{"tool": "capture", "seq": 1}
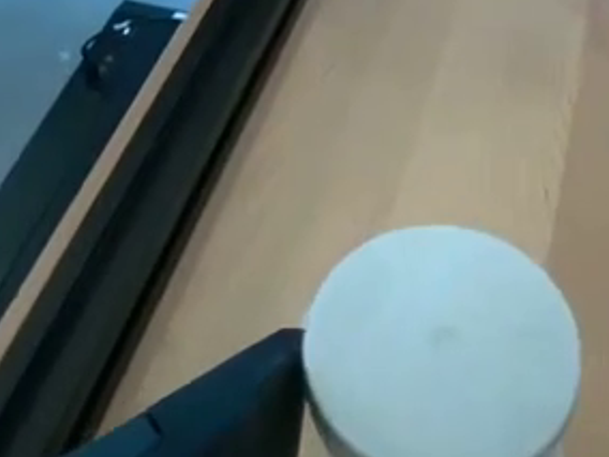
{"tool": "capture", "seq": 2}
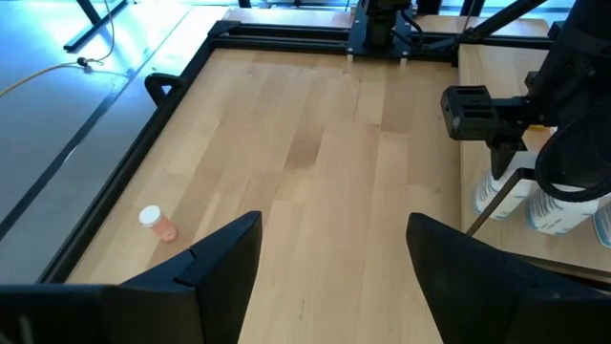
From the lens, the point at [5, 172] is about 173.0 centimeters away.
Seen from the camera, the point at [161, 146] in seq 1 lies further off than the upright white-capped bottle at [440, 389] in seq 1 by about 11.0 centimeters.
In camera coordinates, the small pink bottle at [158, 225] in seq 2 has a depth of 38.9 centimeters.
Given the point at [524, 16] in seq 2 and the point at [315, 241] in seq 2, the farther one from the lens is the point at [524, 16] in seq 2.
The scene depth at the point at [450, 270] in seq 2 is 7.9 centimeters.
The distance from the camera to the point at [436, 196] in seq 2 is 43.9 centimeters.
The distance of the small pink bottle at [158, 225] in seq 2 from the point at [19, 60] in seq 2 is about 297.5 centimeters.
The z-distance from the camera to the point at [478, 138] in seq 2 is 25.2 centimeters.
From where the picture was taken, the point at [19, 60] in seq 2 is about 235.2 centimeters away.
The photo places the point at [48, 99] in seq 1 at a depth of 140.2 centimeters.
